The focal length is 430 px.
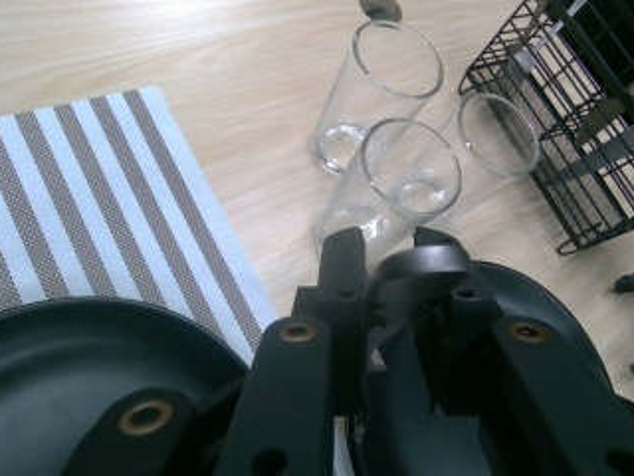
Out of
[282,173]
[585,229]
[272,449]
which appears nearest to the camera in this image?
[272,449]

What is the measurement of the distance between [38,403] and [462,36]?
0.499m

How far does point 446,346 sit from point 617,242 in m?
0.450

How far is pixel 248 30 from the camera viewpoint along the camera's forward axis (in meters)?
0.383

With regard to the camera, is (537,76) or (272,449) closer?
(272,449)

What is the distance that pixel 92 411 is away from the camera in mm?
246

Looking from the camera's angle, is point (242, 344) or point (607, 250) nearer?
point (242, 344)

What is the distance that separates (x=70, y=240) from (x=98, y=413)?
0.106 metres

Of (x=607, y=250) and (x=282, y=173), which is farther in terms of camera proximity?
(x=607, y=250)

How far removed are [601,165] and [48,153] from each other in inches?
16.56

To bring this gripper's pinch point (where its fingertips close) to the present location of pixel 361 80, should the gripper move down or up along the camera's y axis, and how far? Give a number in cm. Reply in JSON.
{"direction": "up", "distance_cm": 10.3}

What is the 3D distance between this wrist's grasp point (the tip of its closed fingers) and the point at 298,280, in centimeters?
20.2

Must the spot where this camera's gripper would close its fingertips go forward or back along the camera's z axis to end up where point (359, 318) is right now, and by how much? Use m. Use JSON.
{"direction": "back", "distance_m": 0.033}

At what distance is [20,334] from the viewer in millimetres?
235

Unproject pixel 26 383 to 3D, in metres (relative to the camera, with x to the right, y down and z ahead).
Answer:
(-0.153, 0.077, 0.238)

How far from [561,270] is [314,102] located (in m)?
0.276

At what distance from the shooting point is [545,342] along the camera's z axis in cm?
6.7

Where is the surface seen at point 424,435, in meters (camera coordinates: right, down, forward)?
(0.072, 0.131, 0.279)

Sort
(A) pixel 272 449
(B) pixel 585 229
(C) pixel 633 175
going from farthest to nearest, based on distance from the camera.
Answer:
(C) pixel 633 175 → (B) pixel 585 229 → (A) pixel 272 449

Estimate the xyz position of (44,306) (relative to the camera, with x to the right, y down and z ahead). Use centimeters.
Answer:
(-14.3, 3.6, 23.6)

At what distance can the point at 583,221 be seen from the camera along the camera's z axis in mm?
414

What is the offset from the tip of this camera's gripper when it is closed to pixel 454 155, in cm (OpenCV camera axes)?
(6.4, -5.6, 13.7)

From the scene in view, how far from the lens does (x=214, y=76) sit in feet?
1.164

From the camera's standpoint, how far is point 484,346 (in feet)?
0.249

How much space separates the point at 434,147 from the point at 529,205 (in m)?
0.202

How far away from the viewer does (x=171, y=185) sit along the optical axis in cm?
31.0

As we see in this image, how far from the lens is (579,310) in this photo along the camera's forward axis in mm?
376
